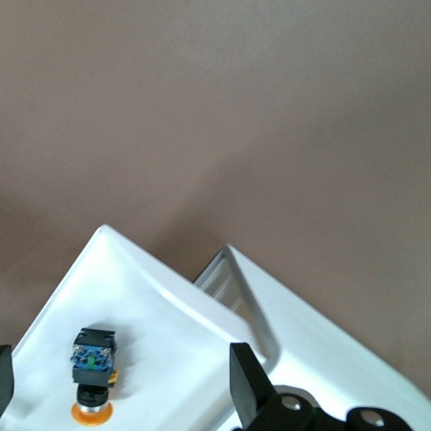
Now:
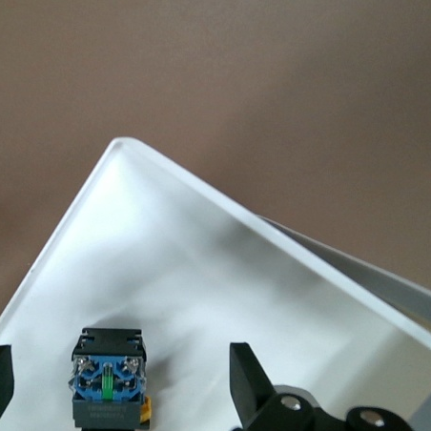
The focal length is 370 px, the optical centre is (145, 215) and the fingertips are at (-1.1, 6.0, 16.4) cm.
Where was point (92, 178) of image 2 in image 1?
[86, 249]
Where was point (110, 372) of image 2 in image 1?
[93, 355]
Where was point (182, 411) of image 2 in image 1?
[139, 380]
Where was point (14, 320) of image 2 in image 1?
[43, 321]
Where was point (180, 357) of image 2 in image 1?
[138, 349]
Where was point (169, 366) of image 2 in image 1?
[131, 354]
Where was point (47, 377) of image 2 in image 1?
[60, 353]
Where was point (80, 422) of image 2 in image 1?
[76, 380]
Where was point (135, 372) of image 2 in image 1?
[106, 356]
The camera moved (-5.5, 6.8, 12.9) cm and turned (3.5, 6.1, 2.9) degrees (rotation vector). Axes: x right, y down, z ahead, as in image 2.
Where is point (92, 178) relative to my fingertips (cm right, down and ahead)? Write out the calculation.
Match in image 1: (86, 249)
Lens distortion: small
Corrected for the turn = (86, 249) rotated by (-3.5, -6.1, -2.9) degrees = (47, 277)
Parallax in y = 277 - 178 = 99 px
Pixels from centre = 277 - 215 = 62 px
Depth = (focal length * move down - pixels from centre * move ahead) / parallax = (370 * 6.8 - 62 * 12.9) / 99 = (2516 - 799.8) / 99 = 1716.2 / 99 = 17.3 cm
Right of the camera = (x - centre x) * depth / focal length = (92 - 145) * 17.3 / 370 = -2.5 cm
Down from the camera = (y - centre y) * depth / focal length = (178 - 215) * 17.3 / 370 = -1.7 cm
Offset = (right, down, depth) - fingertips = (-2.5, -1.7, 17.3) - (-1.1, 6.0, 16.4) = (-1.4, -7.7, 0.9) cm
Between the fingers? no
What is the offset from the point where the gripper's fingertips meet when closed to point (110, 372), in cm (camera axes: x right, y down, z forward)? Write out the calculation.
Match in image 1: (93, 355)
Lens distortion: small
Corrected for the turn = (93, 355) rotated by (-3.5, -6.1, -2.9) degrees = (58, 388)
Parallax in x = 58 - 110 = -52 px
Pixels from centre = 58 - 145 = -87 px
Depth = (focal length * move right - pixels from centre * move ahead) / parallax = (370 * (-5.5) - (-87) * 12.9) / (-52) = (-2035 - (-1122.3)) / (-52) = -912.7 / (-52) = 17.6 cm
Right of the camera = (x - centre x) * depth / focal length = (110 - 145) * 17.6 / 370 = -1.7 cm
Down from the camera = (y - centre y) * depth / focal length = (372 - 215) * 17.6 / 370 = 7.5 cm
Offset = (right, down, depth) - fingertips = (-1.7, 7.5, 17.6) - (-1.1, 6.0, 16.4) = (-0.6, 1.5, 1.2) cm
Between the fingers? maybe
